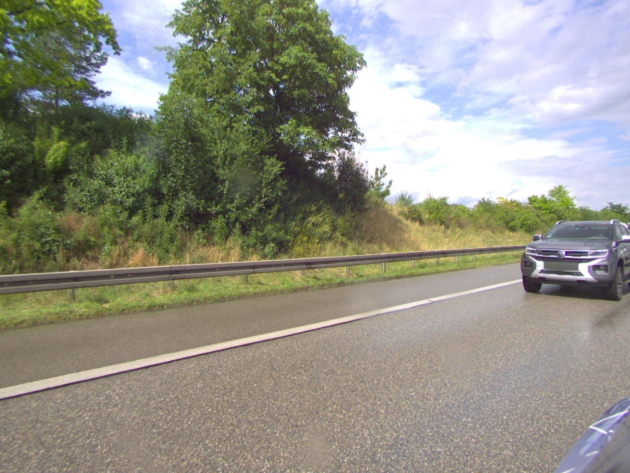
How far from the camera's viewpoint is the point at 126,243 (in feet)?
35.8

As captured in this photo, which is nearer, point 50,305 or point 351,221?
point 50,305

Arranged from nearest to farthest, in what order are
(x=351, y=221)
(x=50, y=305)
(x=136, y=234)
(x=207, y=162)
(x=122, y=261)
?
(x=50, y=305), (x=122, y=261), (x=136, y=234), (x=207, y=162), (x=351, y=221)

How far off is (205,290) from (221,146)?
6.21m

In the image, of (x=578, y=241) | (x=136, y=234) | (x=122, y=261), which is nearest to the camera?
(x=578, y=241)

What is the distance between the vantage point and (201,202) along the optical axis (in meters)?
14.0

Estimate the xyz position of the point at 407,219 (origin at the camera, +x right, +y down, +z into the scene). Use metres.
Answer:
(6.63, -1.16, 28.99)

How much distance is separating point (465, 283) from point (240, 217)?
7.63 m

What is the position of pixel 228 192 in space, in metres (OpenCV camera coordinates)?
(-3.16, -1.53, 14.20)

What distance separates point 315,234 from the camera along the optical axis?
16745 mm

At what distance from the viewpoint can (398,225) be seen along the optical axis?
25.4 metres

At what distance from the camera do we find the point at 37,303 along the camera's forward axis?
6747 mm

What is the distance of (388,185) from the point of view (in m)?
33.4

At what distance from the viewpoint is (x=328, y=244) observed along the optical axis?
16.8 metres

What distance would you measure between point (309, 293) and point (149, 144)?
7442mm

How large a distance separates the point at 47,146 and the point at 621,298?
50.0 ft

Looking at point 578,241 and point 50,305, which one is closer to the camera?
point 50,305

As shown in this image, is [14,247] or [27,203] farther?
[27,203]

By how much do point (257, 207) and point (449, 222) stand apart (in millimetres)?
24044

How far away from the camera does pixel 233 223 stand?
560 inches

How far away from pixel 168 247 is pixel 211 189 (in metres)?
3.40

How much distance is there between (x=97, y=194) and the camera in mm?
11411

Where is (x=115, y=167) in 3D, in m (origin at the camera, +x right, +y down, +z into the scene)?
(-6.22, -2.08, 11.83)
